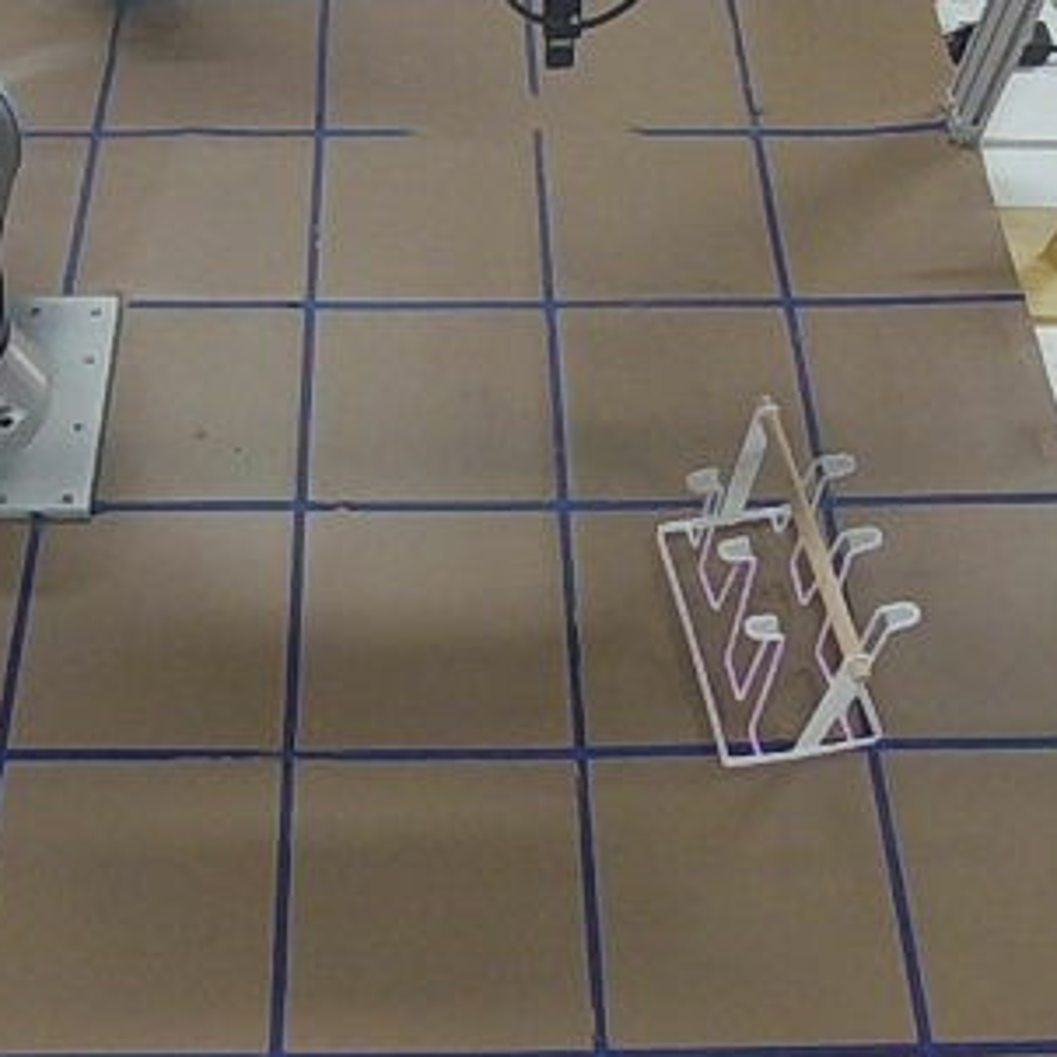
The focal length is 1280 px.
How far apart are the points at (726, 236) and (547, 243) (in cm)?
18.7
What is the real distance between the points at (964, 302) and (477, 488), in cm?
54.2
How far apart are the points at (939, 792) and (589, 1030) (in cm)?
34.7
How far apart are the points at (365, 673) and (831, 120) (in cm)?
83.7
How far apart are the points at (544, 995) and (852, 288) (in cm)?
77.2
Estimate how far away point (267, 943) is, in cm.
98.6
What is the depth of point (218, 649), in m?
1.113
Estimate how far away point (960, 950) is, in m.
0.979
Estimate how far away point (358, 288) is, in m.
1.311
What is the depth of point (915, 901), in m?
0.998
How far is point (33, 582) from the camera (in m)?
1.145
